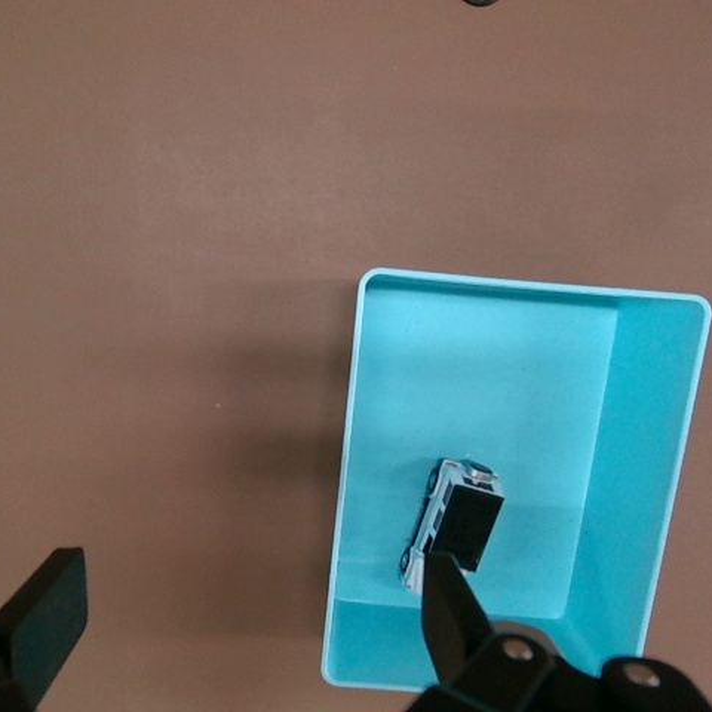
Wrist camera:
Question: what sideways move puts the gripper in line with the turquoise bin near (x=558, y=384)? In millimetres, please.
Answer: 240 mm to the right

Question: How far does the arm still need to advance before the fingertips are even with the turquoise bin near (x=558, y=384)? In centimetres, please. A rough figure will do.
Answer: about 33 cm

